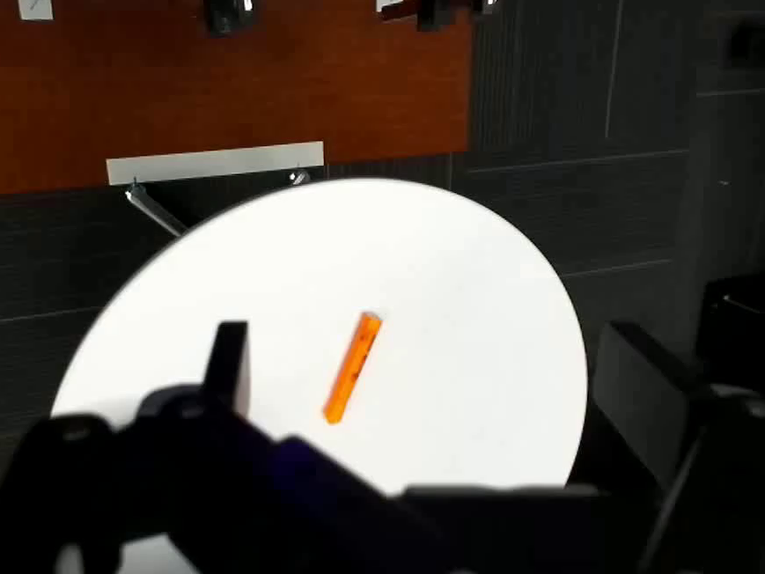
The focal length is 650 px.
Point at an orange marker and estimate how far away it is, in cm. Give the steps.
Position in the image: (371, 322)
Edge pixels: (330, 422), (373, 315)
Span in pixels = √((373 − 330)² + (422 − 315)²) = 115 px
True span ≈ 11.4 cm
Distance = focal length × true span / span in pixels = 650 × 11.4 / 115 = 64.4 cm
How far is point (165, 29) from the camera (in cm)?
118.5
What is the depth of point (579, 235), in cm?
159.7
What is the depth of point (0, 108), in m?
1.150
